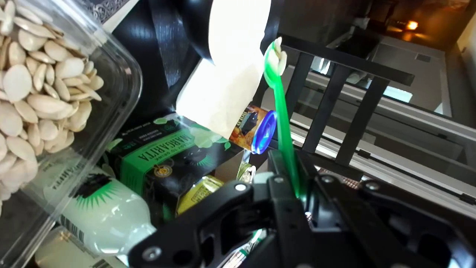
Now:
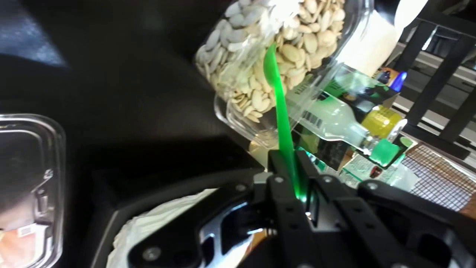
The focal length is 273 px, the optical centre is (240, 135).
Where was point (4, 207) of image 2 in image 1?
out of view
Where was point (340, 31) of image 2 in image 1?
[92, 88]
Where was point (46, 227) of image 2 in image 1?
out of view
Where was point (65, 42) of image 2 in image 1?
out of view
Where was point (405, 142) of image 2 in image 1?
hidden
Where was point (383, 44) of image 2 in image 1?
[240, 84]
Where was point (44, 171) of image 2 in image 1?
out of view
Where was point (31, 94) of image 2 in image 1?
out of view
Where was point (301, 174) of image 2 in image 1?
on the gripper
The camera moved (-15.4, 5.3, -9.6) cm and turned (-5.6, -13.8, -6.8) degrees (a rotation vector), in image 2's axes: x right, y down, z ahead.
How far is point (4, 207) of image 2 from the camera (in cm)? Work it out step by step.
Match in image 1: out of view, so can't triangulate
Depth ≈ 19.6 cm
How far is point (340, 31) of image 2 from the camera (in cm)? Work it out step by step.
Match in image 1: (92, 88)
Lens distortion: small
Corrected for the turn = (92, 88) rotated by (5.6, 13.8, 6.8) degrees = (174, 53)
Parallax in x = 174 - 340 = -166 px
Pixels from centre = 174 - 240 = -66 px
Depth = (focal length * move right - pixels from centre * move ahead) / parallax = (273 * (-15.4) - (-66) * (-9.6)) / (-166) = (-4204.2 - 633.6) / (-166) = -4837.8 / (-166) = 29.1 cm
